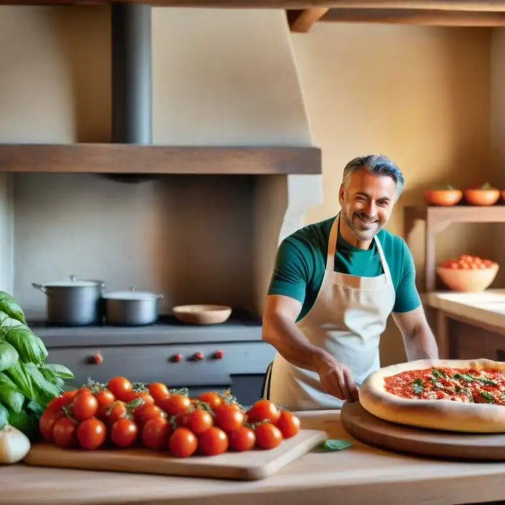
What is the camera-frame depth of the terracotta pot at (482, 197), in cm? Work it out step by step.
Edge pixels: (464, 196), (500, 197)
Actual size across the line of sight ≈ 19.6 cm
Apparent size = √((500 - 464)² + (197 - 196)²) = 36 px
Focal length ≈ 770 px
Distance = focal length × actual size / apparent size = 770 × 19.6 / 36 = 419.2 cm
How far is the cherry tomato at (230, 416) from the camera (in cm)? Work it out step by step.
Edge pixels: (215, 419), (245, 419)
Actual size across the line of sight ≈ 6.1 cm
Apparent size = 245 - 215 = 30 px
Distance = focal length × actual size / apparent size = 770 × 6.1 / 30 = 156.6 cm
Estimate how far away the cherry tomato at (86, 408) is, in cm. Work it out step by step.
Edge pixels: (83, 392), (83, 420)
Actual size across the line of sight ≈ 5.8 cm
Apparent size = 420 - 392 = 28 px
Distance = focal length × actual size / apparent size = 770 × 5.8 / 28 = 159.5 cm
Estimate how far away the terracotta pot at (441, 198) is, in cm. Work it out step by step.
Edge pixels: (425, 197), (462, 197)
Actual size across the line of sight ≈ 19.9 cm
Apparent size = 462 - 425 = 37 px
Distance = focal length × actual size / apparent size = 770 × 19.9 / 37 = 414.1 cm
